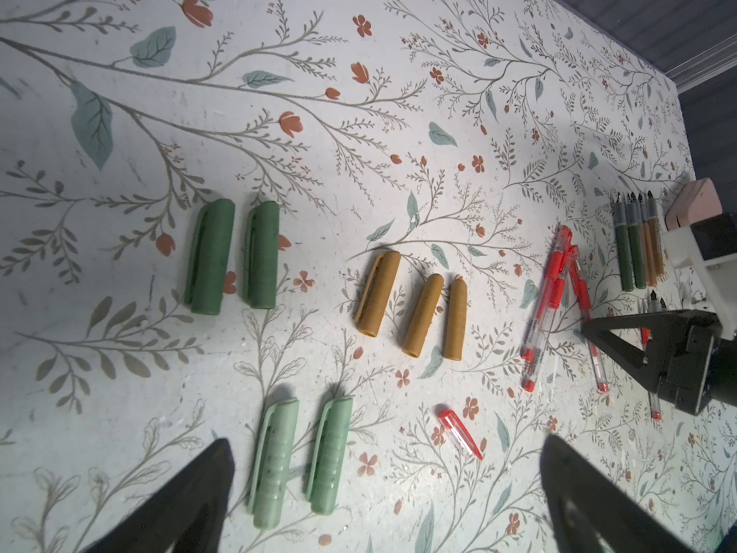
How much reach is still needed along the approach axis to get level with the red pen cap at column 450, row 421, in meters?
About 0.095 metres, forward only.
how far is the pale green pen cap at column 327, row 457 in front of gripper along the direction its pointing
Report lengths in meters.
About 0.050 metres.
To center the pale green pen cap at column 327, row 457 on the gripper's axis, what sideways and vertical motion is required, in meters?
Approximately 0.032 metres left and 0.076 metres down.
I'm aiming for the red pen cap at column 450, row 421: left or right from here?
Should be right.
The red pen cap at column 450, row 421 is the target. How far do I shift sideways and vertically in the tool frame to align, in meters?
Shift 0.049 metres right and 0.103 metres down.
